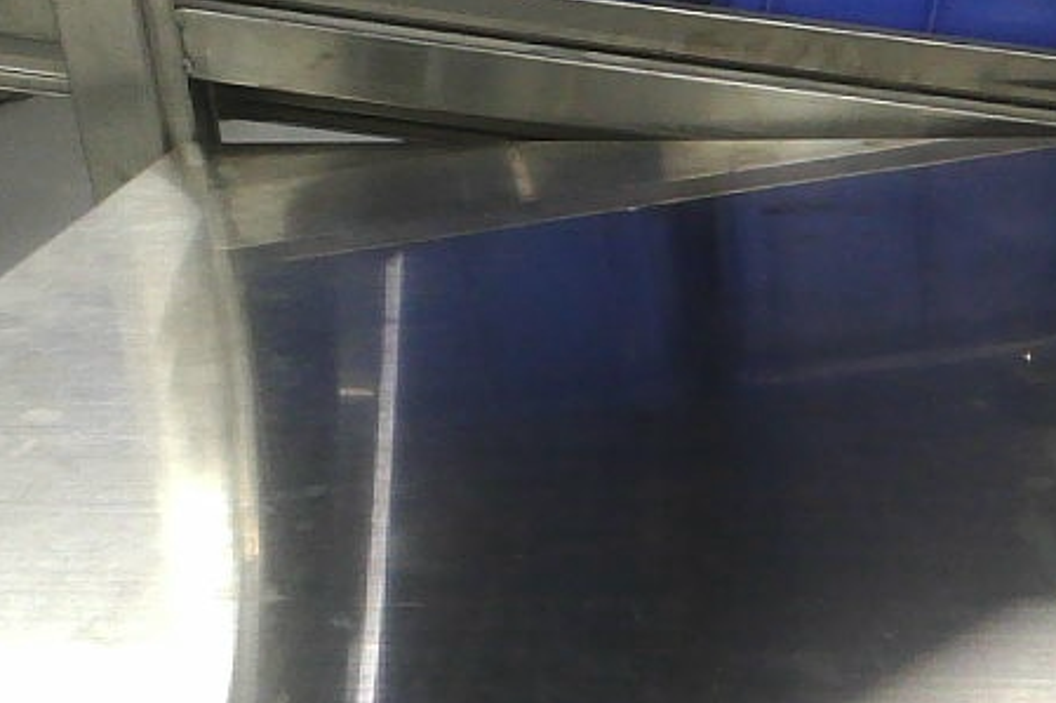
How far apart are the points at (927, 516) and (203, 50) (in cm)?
50.7
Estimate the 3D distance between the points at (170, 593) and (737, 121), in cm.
45.1
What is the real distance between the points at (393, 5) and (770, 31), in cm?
22.2
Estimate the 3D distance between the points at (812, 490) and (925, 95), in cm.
41.4
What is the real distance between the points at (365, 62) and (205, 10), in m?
0.102
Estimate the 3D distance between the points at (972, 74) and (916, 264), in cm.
13.6
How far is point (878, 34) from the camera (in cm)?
70.4
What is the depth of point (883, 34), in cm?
70.2
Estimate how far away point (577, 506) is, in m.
0.331
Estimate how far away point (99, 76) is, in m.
0.647
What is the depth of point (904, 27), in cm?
71.3
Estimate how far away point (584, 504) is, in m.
0.331
